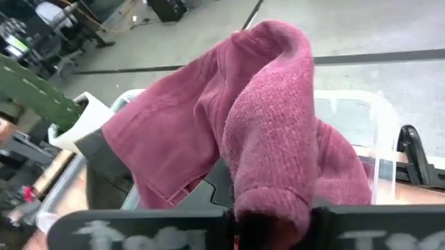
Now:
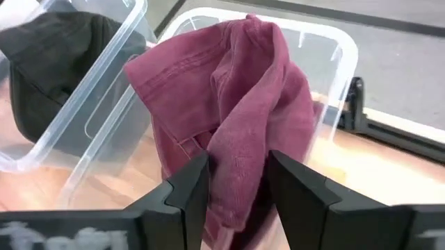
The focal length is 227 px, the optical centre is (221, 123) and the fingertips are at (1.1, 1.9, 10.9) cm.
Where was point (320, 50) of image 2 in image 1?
[357, 113]
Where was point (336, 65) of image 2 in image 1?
[376, 126]
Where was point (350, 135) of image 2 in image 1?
[421, 189]
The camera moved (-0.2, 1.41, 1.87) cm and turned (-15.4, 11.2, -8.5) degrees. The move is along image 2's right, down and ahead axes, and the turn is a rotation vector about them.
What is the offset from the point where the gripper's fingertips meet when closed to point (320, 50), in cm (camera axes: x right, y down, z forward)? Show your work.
Match in image 1: (357, 113)
Lens distortion: small
Corrected for the turn = (357, 113) rotated by (15.4, -11.2, 8.5) degrees = (310, 70)
Disparity in y = 70 - 50 = 20 px
Pixels from centre = 70 - 123 = -53 px
Depth = (focal length * move down - pixels from centre * move ahead) / disparity = (227 * 1.41 - (-53) * 1.87) / 20 = (320.07 - (-99.11)) / 20 = 419.18 / 20 = 21.0 cm
Right of the camera ≈ 9.3 cm
Down from the camera ≈ -6.8 cm
Offset = (right, down, depth) - fingertips = (9.3, -6.8, 21.0) - (1.1, 1.9, 10.9) = (8.2, -8.7, 10.1) cm
Would closing now pinch that exact spot? no
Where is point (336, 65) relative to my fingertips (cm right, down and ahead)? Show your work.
Match in image 1: (376, 126)
Lens distortion: small
Corrected for the turn = (376, 126) rotated by (15.4, -11.2, 8.5) degrees = (323, 85)
Disparity in y = 85 - 65 = 20 px
Pixels from centre = 85 - 123 = -38 px
Depth = (focal length * move down - pixels from centre * move ahead) / disparity = (227 * 1.41 - (-38) * 1.87) / 20 = (320.07 - (-71.06)) / 20 = 391.13 / 20 = 19.6 cm
Right of the camera = (x - centre x) * depth / focal length = (336 - 221) * 19.6 / 227 = 9.9 cm
Down from the camera = (y - centre y) * depth / focal length = (65 - 123) * 19.6 / 227 = -5.0 cm
Offset = (right, down, depth) - fingertips = (9.9, -5.0, 19.6) - (1.1, 1.9, 10.9) = (8.8, -6.9, 8.7) cm
Would closing now pinch that exact spot? no
